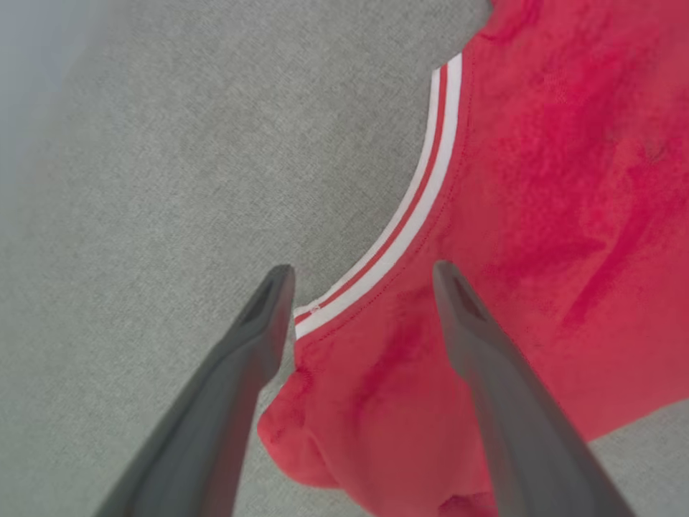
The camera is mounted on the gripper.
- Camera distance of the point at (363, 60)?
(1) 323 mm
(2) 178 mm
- 2
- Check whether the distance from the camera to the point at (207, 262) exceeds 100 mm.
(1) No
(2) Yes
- 2
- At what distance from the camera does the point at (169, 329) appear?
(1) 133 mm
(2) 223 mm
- 2
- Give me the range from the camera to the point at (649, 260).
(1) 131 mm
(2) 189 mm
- 1
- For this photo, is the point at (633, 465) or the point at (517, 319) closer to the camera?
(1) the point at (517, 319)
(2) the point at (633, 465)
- 1
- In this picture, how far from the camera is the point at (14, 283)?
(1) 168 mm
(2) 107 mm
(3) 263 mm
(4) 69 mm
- 3
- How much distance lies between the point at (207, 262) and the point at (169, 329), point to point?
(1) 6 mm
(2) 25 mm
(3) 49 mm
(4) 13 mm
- 3
